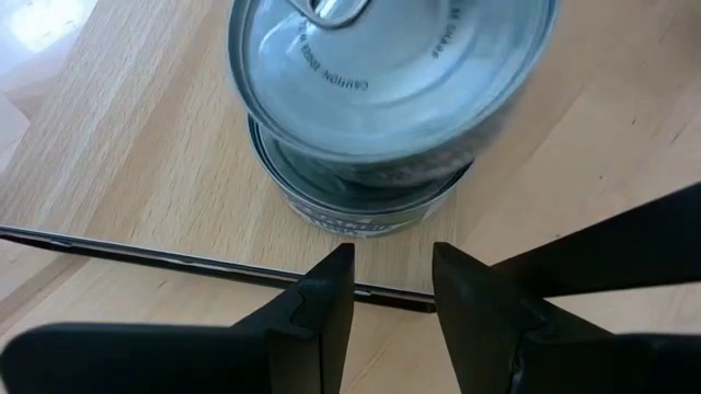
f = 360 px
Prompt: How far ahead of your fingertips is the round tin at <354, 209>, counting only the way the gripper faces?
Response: 2.7 centimeters

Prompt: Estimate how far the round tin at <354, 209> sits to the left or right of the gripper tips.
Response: left 1.0 centimeters

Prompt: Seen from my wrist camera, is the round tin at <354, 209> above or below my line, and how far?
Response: up 0.7 centimeters

